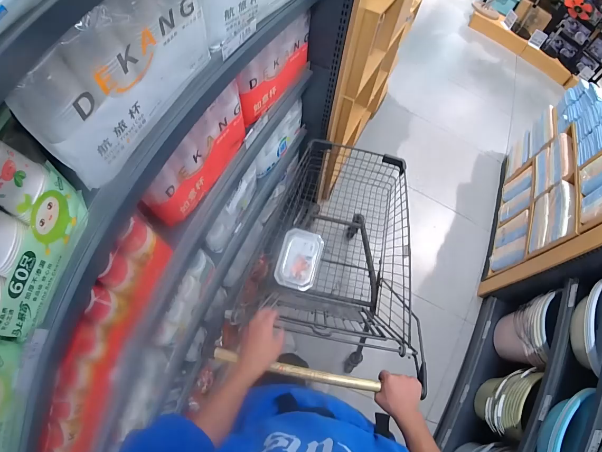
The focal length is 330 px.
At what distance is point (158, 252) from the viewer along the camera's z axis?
2.044ft

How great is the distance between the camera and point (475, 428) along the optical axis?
130.7cm

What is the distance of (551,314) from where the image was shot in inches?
41.65

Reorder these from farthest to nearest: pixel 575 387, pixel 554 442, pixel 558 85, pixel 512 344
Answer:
1. pixel 558 85
2. pixel 512 344
3. pixel 575 387
4. pixel 554 442

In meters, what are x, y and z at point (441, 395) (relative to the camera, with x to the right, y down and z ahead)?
(0.773, 0.924, 1.503)

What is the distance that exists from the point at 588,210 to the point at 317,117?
3.769 feet

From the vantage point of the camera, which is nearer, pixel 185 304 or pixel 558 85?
pixel 185 304

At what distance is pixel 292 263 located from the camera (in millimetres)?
1230

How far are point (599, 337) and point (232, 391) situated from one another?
3.905 feet

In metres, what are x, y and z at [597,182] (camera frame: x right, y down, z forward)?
(1.208, -0.233, 0.918)

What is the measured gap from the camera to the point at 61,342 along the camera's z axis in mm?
364

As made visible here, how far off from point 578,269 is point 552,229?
0.28 m

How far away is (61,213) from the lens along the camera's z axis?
0.34 m

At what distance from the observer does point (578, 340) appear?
2.738 ft

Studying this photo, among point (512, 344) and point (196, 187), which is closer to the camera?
point (196, 187)

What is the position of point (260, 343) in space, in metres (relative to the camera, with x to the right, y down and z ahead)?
(-0.084, 0.233, 0.622)

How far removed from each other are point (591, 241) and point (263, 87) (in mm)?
1262

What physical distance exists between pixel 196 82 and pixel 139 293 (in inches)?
16.63

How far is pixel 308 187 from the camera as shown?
1.44 m

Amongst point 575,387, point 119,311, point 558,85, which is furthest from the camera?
point 558,85

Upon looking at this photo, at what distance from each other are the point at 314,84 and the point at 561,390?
4.691ft

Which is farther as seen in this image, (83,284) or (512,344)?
(512,344)

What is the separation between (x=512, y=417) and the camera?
969 millimetres
